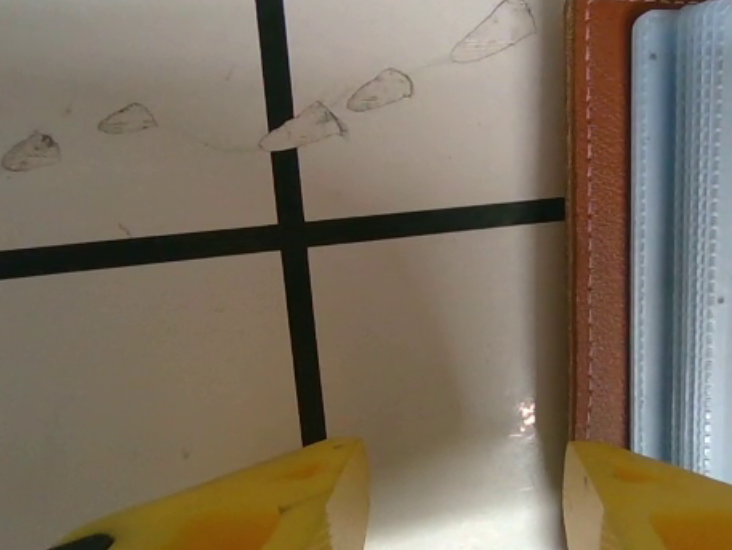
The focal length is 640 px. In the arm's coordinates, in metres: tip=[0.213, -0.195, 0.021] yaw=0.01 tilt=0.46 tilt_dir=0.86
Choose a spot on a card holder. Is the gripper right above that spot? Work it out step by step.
Card holder: pixel (598, 252)
Where the gripper would land: (438, 430)
Error right in the image: about 0.023 m
Error up in the image: about 0.031 m
Image right, in the arm's axes = (cos(yaw), sin(yaw)) = (cos(0.01), sin(0.01)) = (1.000, 0.010)
Image up, in the arm's axes = (-sin(yaw), cos(yaw)) = (-0.010, 1.000)
Move = error right * image right + error up * image up = 0.023 * (1.000, 0.010) + 0.031 * (-0.010, 1.000) = (0.023, 0.031) m
Target = tip + move = (0.213, -0.195) + (0.023, 0.031) = (0.236, -0.164) m
Length of the move = sqrt(0.023^2 + 0.031^2) = 0.039 m
Lined up (within 0.02 m)? 0.039 >= 0.02, so no
